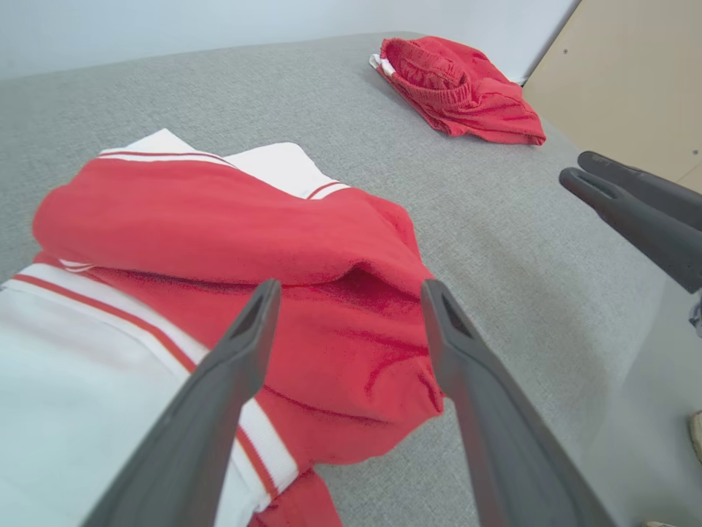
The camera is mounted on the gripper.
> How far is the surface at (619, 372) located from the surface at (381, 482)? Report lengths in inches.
Estimated: 8.6 in.
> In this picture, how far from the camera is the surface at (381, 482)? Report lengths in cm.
Close to 18.6 cm.
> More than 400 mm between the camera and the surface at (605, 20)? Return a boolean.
true
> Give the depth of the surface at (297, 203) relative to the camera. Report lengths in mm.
Close to 184 mm.
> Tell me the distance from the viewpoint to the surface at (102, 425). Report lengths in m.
It's 0.125 m away.
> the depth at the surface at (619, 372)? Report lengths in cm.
Close to 28.0 cm.
